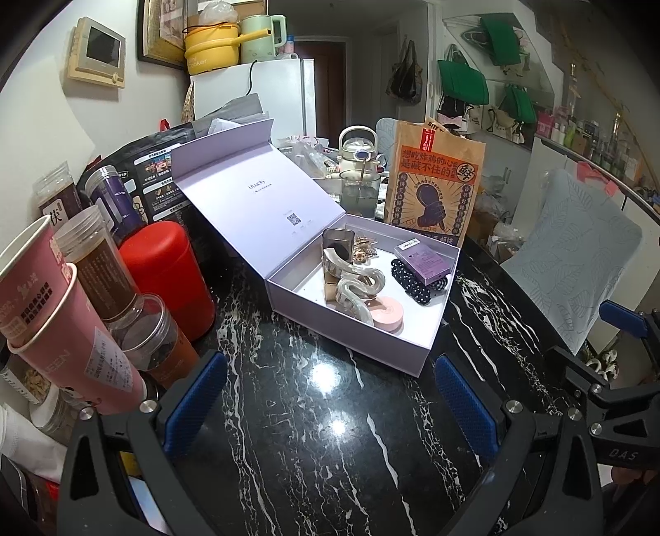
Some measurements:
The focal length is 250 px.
Q1. How far is the spot at pixel <392, 269> from where the picture was taken?
Options: 41.2 centimetres | 20.9 centimetres | 81.3 centimetres
A1. 41.2 centimetres

Q2. How far is it from the spot at pixel <390, 304> over to the spot at pixel <399, 79>?
Options: 229.1 centimetres | 400.6 centimetres
A2. 229.1 centimetres

Q3. Need to know the nearer one: the spot at pixel <215, 165> or the spot at pixel <399, 79>.
Options: the spot at pixel <399, 79> | the spot at pixel <215, 165>
A3. the spot at pixel <215, 165>

Q4. Is the spot at pixel <248, 397> nearer to the camera than the spot at pixel <246, 244>, or the other way round?
Options: the spot at pixel <248, 397> | the spot at pixel <246, 244>
A4. the spot at pixel <248, 397>

Q5. In three-dimensional space, how far apart are the spot at pixel <257, 372> and the spot at pixel <392, 269>?
Options: 64.1 centimetres | 41.1 centimetres | 26.4 centimetres | 16.9 centimetres
A5. 26.4 centimetres

Q6. Pick the nearer of the spot at pixel <257, 372> and the spot at pixel <390, 304>.
Options: the spot at pixel <390, 304> | the spot at pixel <257, 372>
A6. the spot at pixel <257, 372>

